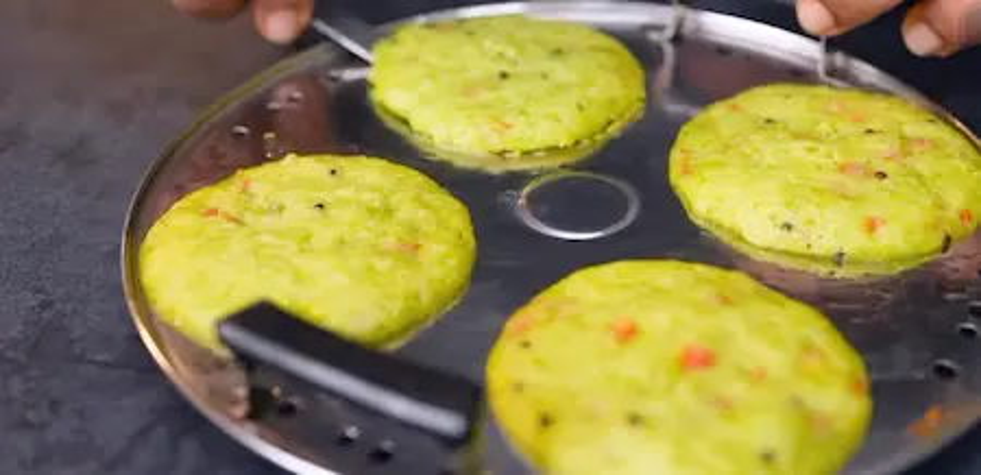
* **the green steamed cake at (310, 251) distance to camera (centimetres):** 43.8
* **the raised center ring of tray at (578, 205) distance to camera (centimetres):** 46.5
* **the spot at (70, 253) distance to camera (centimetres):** 46.5
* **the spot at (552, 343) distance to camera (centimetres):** 41.1
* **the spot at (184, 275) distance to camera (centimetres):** 43.3
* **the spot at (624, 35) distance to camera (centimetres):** 53.1
